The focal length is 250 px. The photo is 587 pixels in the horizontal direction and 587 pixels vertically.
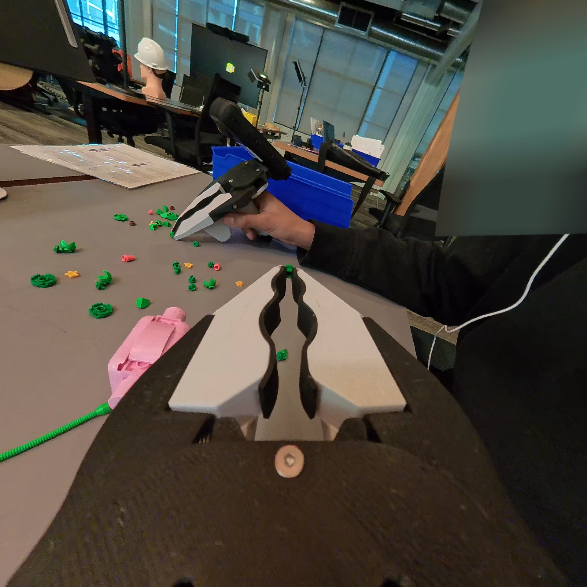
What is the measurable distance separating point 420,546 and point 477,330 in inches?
11.80

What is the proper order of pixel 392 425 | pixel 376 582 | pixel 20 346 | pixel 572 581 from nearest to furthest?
pixel 376 582 < pixel 392 425 < pixel 572 581 < pixel 20 346

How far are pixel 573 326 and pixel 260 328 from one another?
9.54 inches

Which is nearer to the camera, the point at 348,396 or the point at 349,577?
the point at 349,577

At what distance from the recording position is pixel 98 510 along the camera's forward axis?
0.153 feet

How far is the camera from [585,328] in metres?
0.178

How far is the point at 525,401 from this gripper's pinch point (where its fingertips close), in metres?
0.207

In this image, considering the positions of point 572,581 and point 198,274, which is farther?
point 198,274

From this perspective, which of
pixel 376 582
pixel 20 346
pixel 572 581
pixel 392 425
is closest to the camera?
pixel 376 582

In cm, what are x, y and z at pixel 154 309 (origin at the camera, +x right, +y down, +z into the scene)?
(-13.4, 1.6, 23.6)

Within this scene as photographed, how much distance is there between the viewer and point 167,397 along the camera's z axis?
66 mm

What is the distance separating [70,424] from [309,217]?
43.9 centimetres

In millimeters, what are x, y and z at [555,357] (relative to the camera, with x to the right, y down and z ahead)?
(198, 49, 186)

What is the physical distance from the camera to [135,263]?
283 mm

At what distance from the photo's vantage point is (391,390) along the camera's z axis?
68 millimetres

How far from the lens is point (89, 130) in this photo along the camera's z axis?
6.315 ft

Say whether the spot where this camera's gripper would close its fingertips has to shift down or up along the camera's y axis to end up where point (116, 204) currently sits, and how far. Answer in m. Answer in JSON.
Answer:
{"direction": "up", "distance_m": 0.125}

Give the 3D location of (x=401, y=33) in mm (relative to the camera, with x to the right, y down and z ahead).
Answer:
(1968, -4721, 4471)

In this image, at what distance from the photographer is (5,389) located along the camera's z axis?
150 mm

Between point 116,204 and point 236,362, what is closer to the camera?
point 236,362

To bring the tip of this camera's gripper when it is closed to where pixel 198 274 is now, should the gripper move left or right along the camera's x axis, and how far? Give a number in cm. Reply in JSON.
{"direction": "left", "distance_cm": 11.6}

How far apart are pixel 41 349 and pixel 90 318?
3.9 cm

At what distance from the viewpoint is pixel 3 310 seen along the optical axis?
0.625 ft

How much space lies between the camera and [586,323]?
17.9cm

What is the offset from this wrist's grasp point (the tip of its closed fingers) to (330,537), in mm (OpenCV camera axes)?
(6, 55, -112)

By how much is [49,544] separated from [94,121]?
2.714m

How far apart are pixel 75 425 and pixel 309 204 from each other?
43.8 centimetres
